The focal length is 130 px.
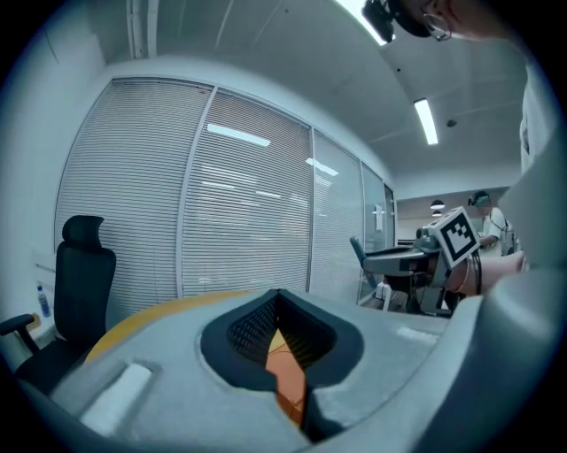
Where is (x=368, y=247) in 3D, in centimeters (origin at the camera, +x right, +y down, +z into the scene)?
(141.3, 37.4, 196.7)

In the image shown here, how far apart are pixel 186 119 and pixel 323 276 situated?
1.90 meters

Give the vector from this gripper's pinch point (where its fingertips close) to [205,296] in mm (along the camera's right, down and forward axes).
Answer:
(-446, 358, 534)

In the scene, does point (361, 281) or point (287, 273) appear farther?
point (361, 281)

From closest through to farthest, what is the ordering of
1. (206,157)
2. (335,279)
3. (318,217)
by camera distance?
1. (206,157)
2. (318,217)
3. (335,279)

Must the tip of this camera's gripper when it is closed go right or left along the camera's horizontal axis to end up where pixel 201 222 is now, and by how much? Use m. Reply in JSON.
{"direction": "left", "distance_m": 0.545}

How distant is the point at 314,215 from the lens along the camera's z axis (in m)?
1.31

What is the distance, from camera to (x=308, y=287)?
123.6 centimetres

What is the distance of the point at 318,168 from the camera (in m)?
1.39

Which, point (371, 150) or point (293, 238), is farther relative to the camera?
point (371, 150)

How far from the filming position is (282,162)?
1.15 meters

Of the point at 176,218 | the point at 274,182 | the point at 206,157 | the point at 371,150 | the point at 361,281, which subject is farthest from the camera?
the point at 371,150

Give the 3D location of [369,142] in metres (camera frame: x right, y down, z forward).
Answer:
(1.848, -1.751, 2.294)

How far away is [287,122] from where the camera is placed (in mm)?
1203

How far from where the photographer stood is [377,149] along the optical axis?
101.72 inches

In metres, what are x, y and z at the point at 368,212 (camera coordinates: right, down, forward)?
(1.396, -0.197, 1.980)

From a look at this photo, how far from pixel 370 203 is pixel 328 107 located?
1.73 meters

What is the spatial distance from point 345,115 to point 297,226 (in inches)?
90.24

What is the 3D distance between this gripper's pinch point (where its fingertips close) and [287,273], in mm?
1091

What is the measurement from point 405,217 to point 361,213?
329.8 cm

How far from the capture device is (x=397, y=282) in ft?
0.58

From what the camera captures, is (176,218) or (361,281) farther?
(361,281)

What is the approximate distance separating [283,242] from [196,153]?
3.171ft

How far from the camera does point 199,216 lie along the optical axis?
31.32 inches

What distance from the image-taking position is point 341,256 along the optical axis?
5.038ft

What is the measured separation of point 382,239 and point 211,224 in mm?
2905

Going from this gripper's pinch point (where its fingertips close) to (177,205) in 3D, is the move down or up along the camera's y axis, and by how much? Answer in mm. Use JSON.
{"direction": "up", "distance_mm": 175}
